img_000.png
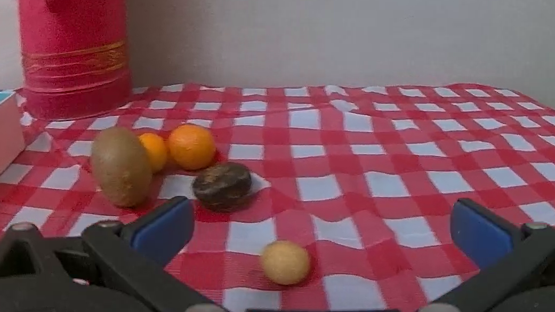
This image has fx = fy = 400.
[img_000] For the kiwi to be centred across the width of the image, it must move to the right.
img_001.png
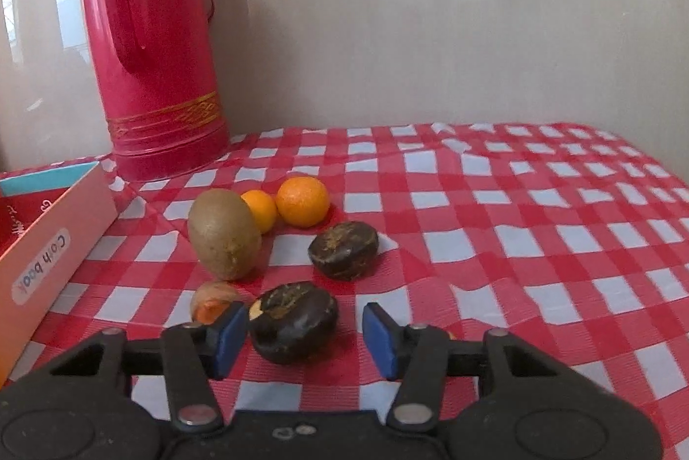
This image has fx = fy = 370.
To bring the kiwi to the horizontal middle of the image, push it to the right.
